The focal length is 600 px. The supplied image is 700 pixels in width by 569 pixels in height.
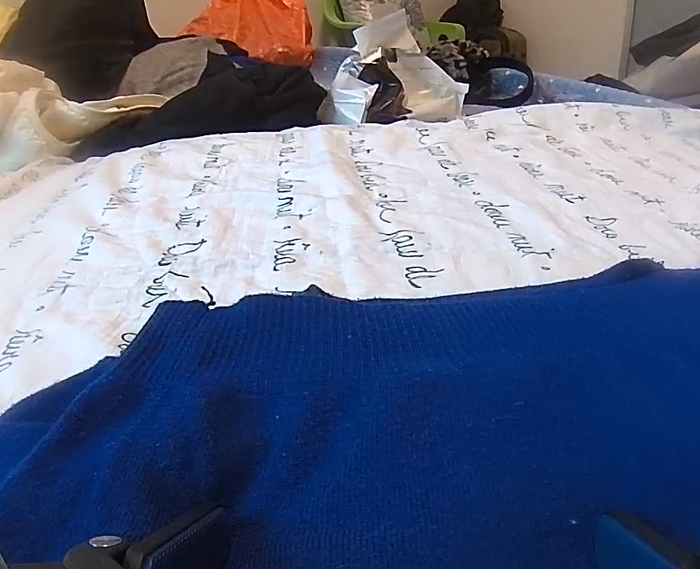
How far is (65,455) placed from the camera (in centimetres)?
15.2

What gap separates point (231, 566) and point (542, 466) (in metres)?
0.088

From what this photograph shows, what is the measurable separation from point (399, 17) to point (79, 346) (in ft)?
2.218

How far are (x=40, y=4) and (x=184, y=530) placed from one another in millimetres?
885

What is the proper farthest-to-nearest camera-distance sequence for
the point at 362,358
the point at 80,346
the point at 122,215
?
the point at 122,215, the point at 80,346, the point at 362,358

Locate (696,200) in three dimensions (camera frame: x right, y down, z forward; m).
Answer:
(0.268, -0.075, 0.408)

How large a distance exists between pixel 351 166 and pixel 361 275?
0.194 meters

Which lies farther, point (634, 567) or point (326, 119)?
point (326, 119)

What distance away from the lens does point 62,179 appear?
510mm

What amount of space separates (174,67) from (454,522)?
0.887 metres

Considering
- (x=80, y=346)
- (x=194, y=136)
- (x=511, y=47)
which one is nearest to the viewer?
(x=80, y=346)

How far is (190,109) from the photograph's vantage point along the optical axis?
0.650m

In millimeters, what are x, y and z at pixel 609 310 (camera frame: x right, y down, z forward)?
(109, 9, 234)

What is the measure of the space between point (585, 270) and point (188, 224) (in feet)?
0.794

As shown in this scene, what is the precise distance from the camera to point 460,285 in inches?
11.27

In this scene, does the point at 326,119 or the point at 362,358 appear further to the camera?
the point at 326,119

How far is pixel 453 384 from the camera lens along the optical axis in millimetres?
187

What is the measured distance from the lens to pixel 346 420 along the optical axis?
17.4 centimetres

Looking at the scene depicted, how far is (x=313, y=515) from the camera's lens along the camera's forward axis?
0.142m

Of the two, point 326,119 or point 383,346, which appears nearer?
point 383,346

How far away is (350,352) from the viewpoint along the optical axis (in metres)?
0.211

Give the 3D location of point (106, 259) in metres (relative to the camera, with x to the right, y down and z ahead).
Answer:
(-0.146, -0.019, 0.334)

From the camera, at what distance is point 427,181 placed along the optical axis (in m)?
0.435
